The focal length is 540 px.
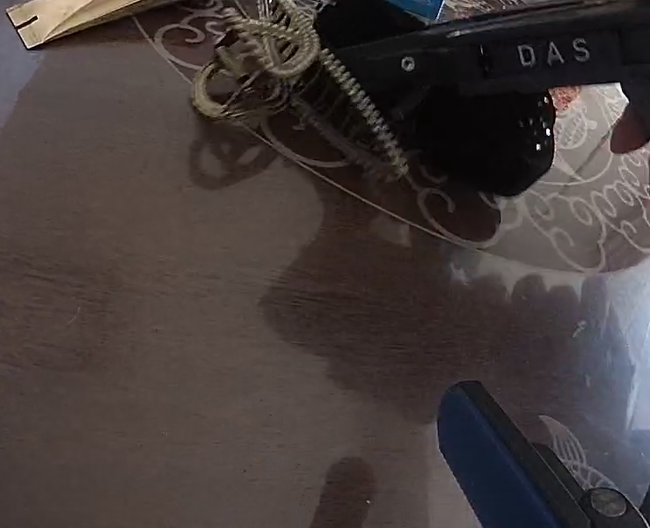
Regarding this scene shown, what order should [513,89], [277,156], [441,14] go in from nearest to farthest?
1. [513,89]
2. [277,156]
3. [441,14]

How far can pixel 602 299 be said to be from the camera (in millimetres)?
212

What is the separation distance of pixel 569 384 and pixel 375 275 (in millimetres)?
83

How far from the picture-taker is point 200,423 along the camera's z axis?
4.93 inches

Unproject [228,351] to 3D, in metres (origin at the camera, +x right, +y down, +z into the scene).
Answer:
(-0.025, 0.023, 0.139)

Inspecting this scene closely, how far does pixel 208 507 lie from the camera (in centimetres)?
11.4

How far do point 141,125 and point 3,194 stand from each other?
0.055 metres

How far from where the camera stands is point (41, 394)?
113 mm

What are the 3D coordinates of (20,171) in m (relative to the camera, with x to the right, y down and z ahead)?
(-0.092, -0.028, 0.144)

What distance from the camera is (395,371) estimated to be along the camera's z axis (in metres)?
0.154

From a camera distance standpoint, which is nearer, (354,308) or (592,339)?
(354,308)

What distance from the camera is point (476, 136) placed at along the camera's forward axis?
200mm

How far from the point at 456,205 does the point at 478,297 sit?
42 millimetres

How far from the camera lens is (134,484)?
11.1cm

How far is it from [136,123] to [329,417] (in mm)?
115

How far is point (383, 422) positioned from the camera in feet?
0.472

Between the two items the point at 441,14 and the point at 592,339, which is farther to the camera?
the point at 441,14

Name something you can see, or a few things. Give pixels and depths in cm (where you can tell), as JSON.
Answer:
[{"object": "dark glossy worktop", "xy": [134, 324], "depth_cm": 13.3}, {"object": "coiled gold chain strap", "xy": [266, 60]}]
